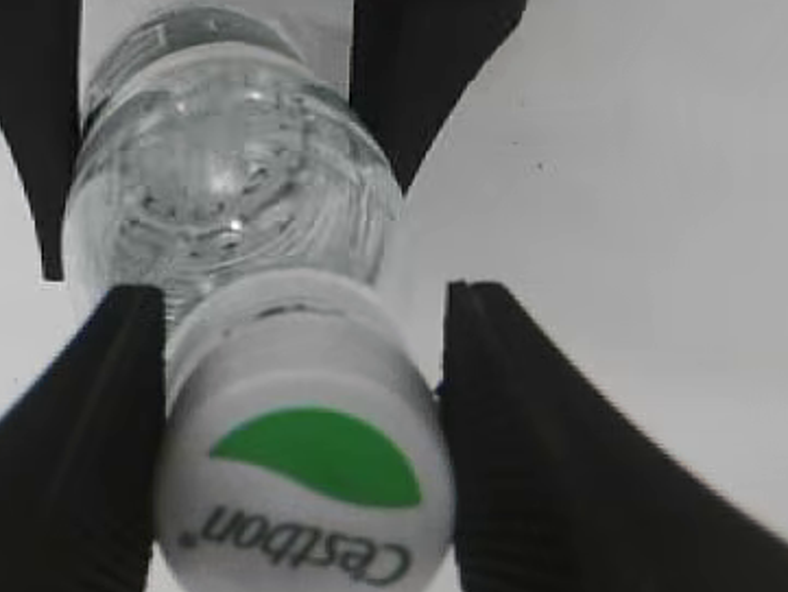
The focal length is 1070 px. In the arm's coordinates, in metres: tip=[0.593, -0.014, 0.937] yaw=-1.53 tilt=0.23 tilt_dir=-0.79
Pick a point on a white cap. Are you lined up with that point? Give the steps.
White cap: pixel (300, 494)
Going straight down, the gripper lands at: (309, 370)
Error right in the picture ≈ -0.005 m
Error up in the picture ≈ -0.003 m
Picture right, in the arm's axes = (cos(yaw), sin(yaw)) = (cos(-1.53), sin(-1.53)) = (0.041, -0.999)
Picture up, in the arm's axes = (-sin(yaw), cos(yaw)) = (0.999, 0.041)
Move = error right × picture right + error up × picture up = -0.005 × (0.041, -0.999) + (-0.003) × (0.999, 0.041) = (-0.003, 0.005) m
New position = tip + move = (0.593, -0.014) + (-0.003, 0.005) = (0.590, -0.009) m
Distance to move = √((-0.003)² + 0.005²) = 0.006 m
Lined up (within 0.02 m)? 0.006 < 0.02, so yes
